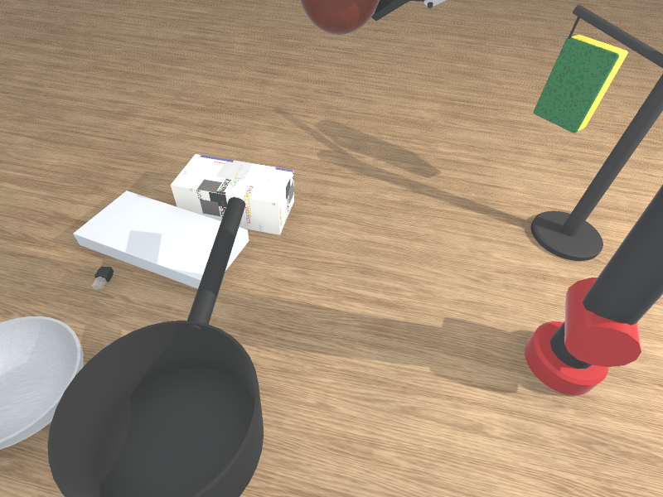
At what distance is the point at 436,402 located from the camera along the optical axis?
0.451m

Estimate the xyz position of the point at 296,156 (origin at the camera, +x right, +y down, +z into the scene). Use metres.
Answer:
(-0.070, -0.184, 0.782)

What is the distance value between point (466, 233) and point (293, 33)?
966mm

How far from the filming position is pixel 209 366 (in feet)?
1.498

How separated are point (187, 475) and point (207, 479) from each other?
2.0 centimetres

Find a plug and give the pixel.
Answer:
[102,277]

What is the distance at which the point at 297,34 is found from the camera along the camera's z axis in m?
1.259

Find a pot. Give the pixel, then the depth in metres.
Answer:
[164, 406], 0.428 metres

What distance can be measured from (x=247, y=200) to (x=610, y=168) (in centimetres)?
51.7

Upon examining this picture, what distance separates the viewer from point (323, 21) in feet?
1.018

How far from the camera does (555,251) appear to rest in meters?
0.621

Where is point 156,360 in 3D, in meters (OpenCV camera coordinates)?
(-0.191, 0.122, 0.428)

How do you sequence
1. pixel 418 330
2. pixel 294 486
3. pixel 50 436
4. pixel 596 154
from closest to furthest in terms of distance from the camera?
1. pixel 50 436
2. pixel 294 486
3. pixel 418 330
4. pixel 596 154

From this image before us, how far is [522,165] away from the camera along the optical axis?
31.63 inches

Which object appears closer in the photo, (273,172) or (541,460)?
(541,460)

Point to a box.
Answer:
(240, 180)

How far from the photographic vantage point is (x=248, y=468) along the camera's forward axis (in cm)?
36.0

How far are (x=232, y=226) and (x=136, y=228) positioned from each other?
0.680 ft

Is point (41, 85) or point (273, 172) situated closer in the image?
point (273, 172)

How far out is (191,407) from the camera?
42.8cm
